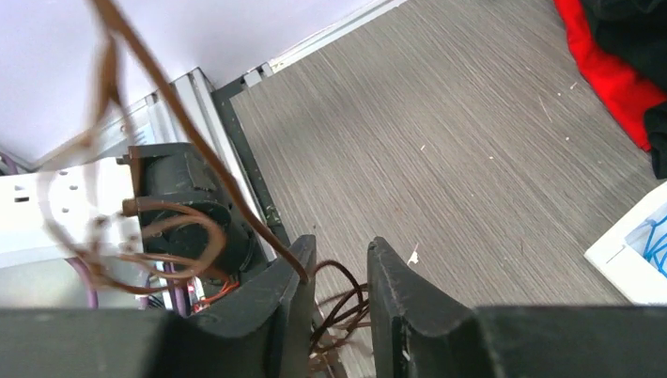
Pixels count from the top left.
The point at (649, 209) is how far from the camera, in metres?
0.263 metres
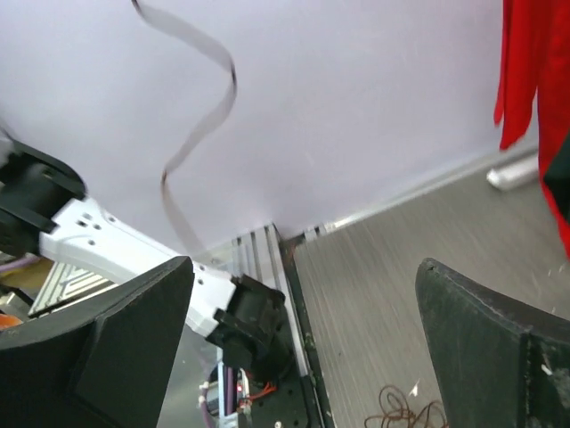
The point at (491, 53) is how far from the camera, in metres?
0.640 metres
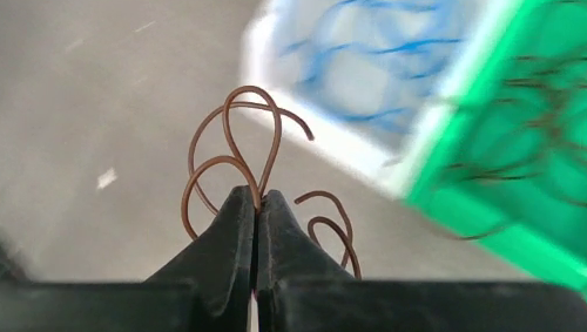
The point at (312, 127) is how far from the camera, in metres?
0.321 metres
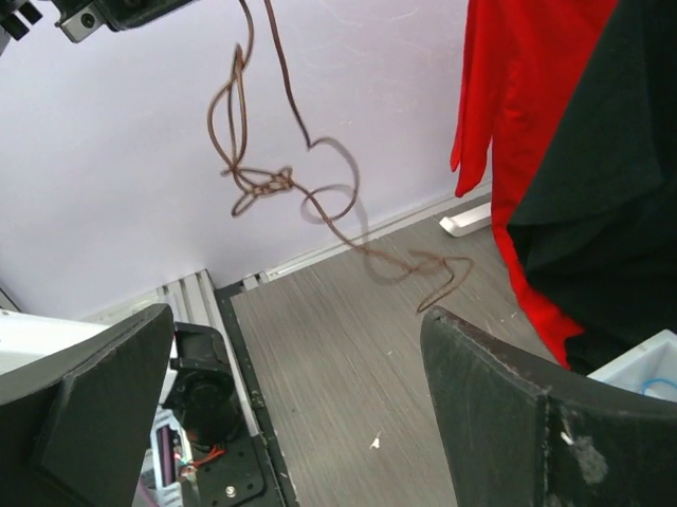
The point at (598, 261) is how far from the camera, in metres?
0.480 metres
